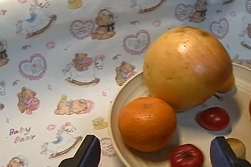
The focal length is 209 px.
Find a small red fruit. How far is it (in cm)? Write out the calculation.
Location: (187, 159)
Endpoints: (169, 161), (203, 163)
Span in pixels = √((203 - 169)² + (163 - 161)²) = 34 px
True span ≈ 2.5 cm
Depth = focal length × true span / span in pixels = 209 × 2.5 / 34 = 15.4 cm
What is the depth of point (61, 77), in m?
0.24
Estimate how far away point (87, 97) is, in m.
0.25
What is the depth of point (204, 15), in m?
0.28
